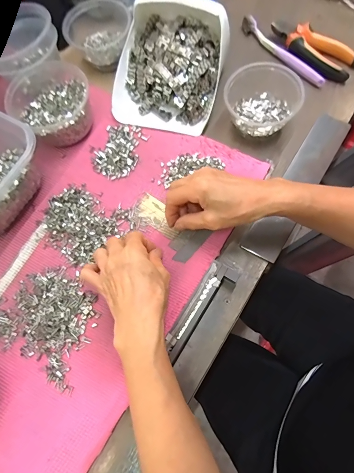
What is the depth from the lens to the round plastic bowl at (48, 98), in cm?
42.3
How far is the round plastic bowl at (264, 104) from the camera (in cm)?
41.1
